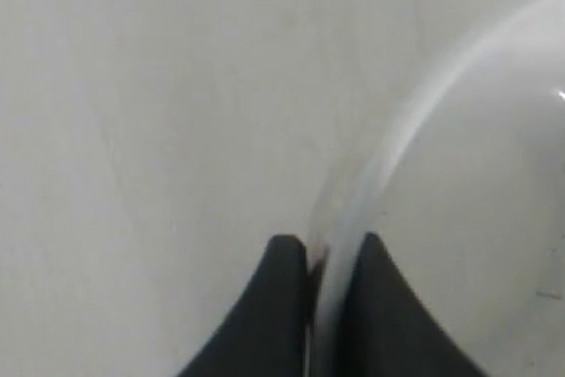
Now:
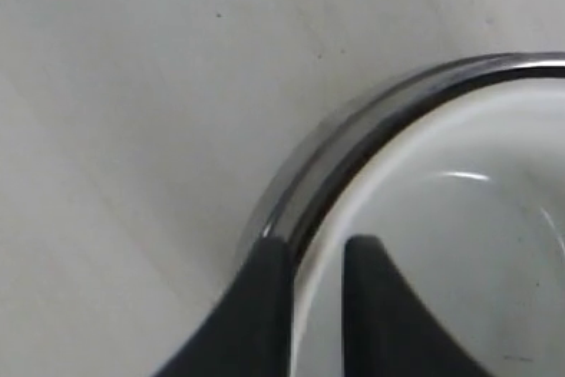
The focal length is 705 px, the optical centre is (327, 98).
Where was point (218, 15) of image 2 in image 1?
[309, 226]
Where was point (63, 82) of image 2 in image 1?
[179, 249]
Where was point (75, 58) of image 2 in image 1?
[194, 232]
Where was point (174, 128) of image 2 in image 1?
hidden
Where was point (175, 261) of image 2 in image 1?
out of view
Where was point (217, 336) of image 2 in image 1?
on the gripper
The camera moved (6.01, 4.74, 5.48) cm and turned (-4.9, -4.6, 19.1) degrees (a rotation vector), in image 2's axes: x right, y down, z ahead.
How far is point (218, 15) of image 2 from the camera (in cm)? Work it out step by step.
Same point in image 1: (309, 226)
Lens distortion: small
Without the rotation = (309, 226) rotated by (4.9, 4.6, -19.1) degrees = (397, 155)
Disparity in x = 397 − 218 = 179 px
Pixels from centre = 397 − 327 = 70 px
Depth = (focal length × move right − pixels from centre × move ahead) / disparity = (705 × 6.01 − 70 × 5.48) / 179 = (4237.05 − 383.6) / 179 = 3853.45 / 179 = 21.5 cm
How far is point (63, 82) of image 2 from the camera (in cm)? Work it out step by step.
Same point in image 1: (179, 249)
Lens distortion: small
Without the rotation = (179, 249) rotated by (4.9, 4.6, -19.1) degrees = (284, 216)
Disparity in x = 284 − 63 = 221 px
Pixels from centre = 284 − 327 = -43 px
Depth = (focal length × move right − pixels from centre × move ahead) / disparity = (705 × 6.01 − (-43) × 5.48) / 221 = (4237.05 − (-235.64)) / 221 = 4472.69 / 221 = 20.2 cm
